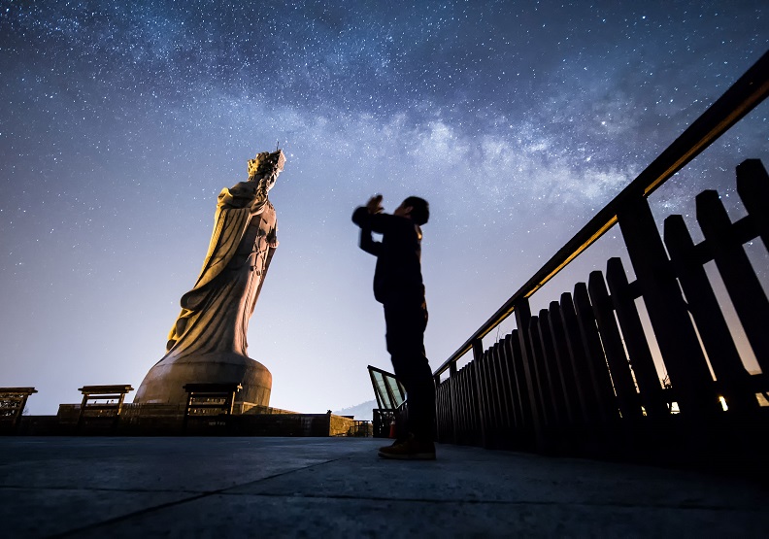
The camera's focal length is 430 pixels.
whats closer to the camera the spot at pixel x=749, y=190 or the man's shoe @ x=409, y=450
The spot at pixel x=749, y=190.
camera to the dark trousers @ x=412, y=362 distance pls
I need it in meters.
Roughly 2.59 metres.
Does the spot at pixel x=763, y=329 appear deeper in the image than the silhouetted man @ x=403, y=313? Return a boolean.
False
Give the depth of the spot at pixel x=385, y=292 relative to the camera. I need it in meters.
Roughly 2.72 metres.
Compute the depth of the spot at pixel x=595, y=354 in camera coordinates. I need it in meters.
Roughly 2.30 metres.
